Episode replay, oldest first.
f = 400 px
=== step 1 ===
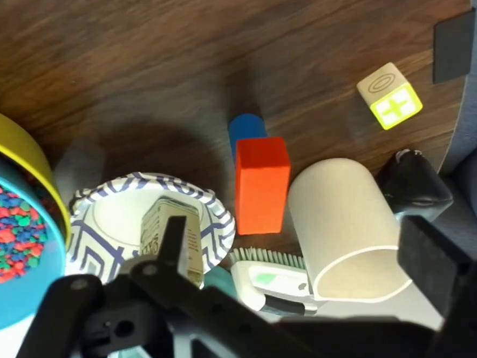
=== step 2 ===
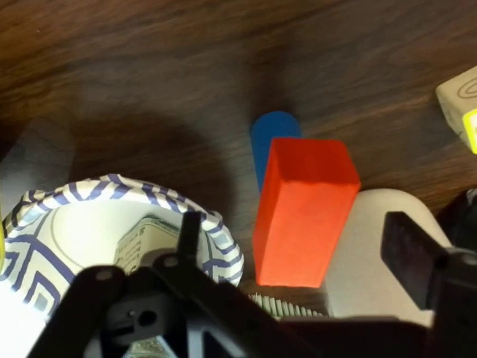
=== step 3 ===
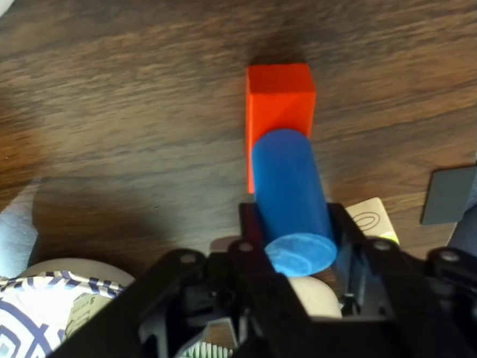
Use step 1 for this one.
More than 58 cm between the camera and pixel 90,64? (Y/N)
N

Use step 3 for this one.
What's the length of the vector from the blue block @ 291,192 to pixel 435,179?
13.8 cm

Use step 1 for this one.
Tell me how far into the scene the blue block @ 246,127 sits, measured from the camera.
29.4 cm

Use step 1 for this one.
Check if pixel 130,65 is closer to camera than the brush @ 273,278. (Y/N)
Y

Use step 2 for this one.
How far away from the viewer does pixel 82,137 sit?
22.5 cm

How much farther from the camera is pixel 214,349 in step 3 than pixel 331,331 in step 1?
29.5 cm

